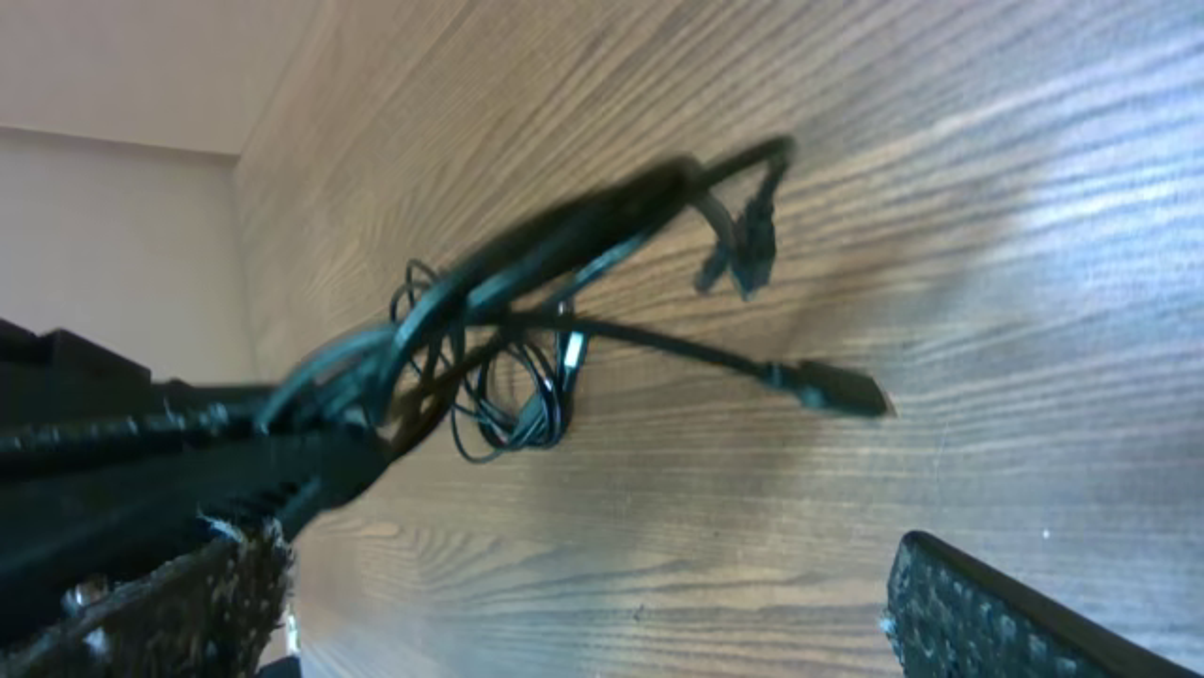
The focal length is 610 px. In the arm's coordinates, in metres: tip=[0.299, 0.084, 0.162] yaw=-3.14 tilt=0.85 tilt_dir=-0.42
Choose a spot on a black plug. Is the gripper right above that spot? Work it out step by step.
Black plug: at (830, 387)
Spot straight below the gripper: (955, 399)
Offset right in the image ≈ -0.046 m
Offset up in the image ≈ -0.003 m
Image right, in the arm's axes = (cos(yaw), sin(yaw)) = (cos(-3.14), sin(-3.14)) = (-1.000, -0.002)
Image up, in the arm's axes = (-sin(yaw), cos(yaw)) = (0.002, -1.000)
Move = offset right × image right + offset up × image up = -0.046 × (-1.000, -0.002) + (-0.003) × (0.002, -1.000) = (0.046, 0.003) m
Goal = tip + move = (0.299, 0.084) + (0.046, 0.003) = (0.345, 0.087) m
Distance to move = √(0.046² + 0.003²) = 0.046 m
Lined up (within 0.02 m)? 0.046 ≥ 0.02, so no
